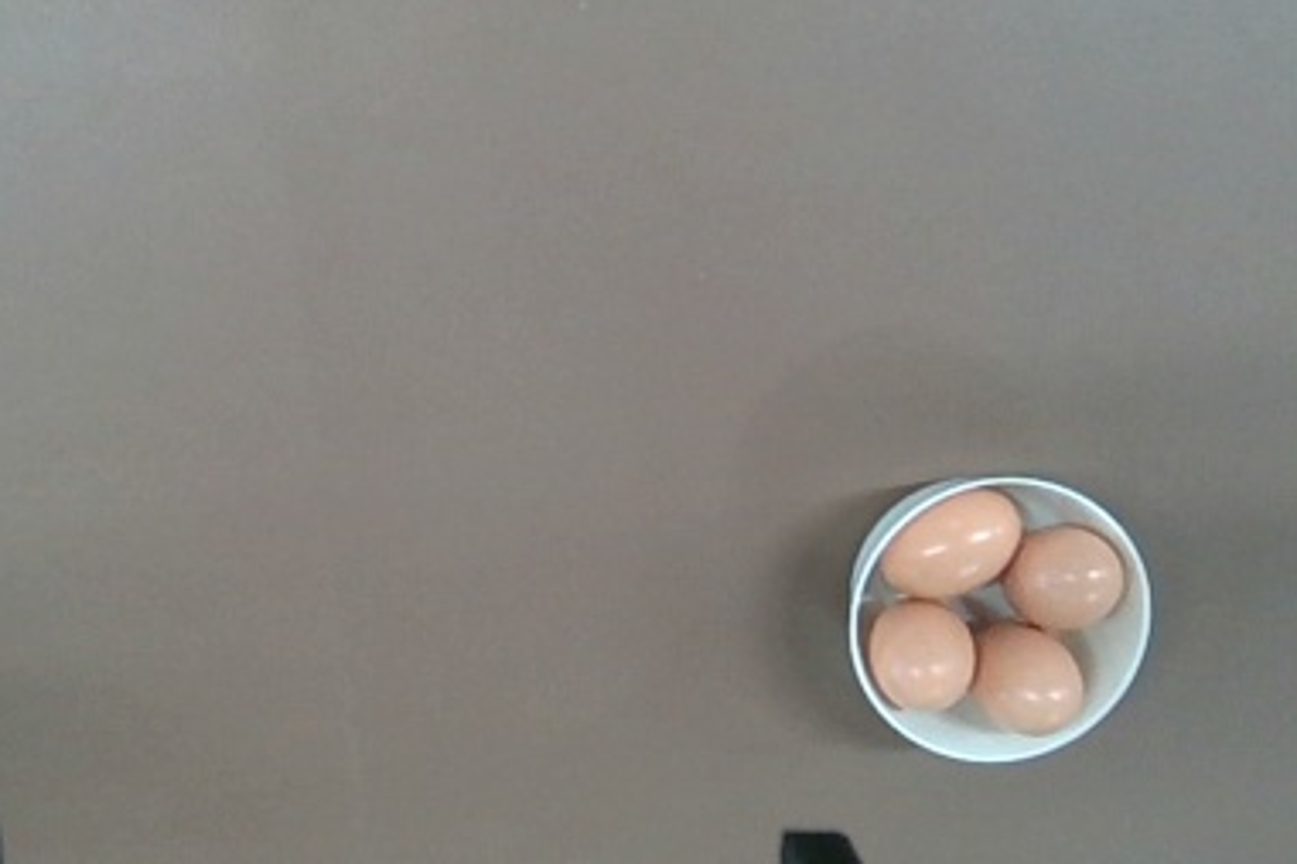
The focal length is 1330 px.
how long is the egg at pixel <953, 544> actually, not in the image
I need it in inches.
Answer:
2.3 inches.
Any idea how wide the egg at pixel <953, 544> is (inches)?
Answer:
1.4 inches.
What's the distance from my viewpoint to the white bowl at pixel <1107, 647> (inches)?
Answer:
21.1 inches.
